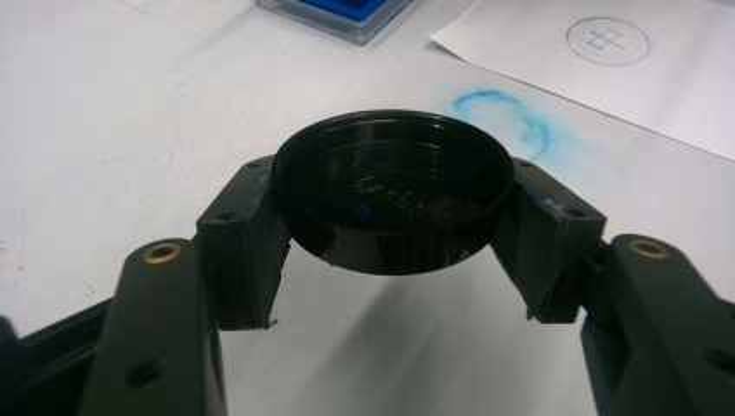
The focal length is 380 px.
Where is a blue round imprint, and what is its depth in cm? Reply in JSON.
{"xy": [486, 108], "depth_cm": 17.8}
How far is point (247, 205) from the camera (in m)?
0.073
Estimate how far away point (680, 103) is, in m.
0.169
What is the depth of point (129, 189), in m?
0.170
